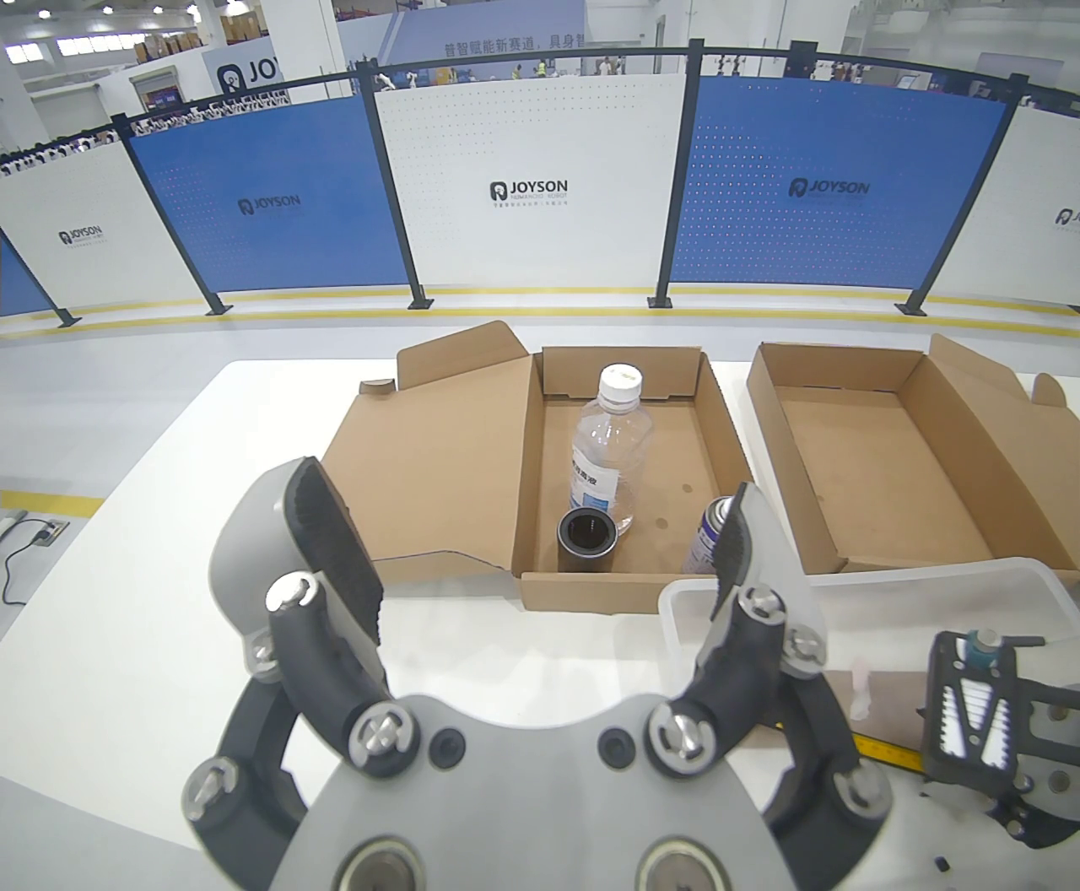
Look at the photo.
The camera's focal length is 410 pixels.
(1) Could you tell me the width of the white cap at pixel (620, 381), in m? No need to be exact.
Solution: 0.03 m
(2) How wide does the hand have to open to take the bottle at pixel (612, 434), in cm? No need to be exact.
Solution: 6 cm
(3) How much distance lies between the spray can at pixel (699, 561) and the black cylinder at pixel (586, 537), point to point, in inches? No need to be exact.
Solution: 4 in
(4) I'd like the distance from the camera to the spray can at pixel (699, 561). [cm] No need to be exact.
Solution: 34 cm
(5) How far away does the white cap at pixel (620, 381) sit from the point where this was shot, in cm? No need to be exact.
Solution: 29 cm
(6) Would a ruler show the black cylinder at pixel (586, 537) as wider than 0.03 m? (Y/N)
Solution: Y
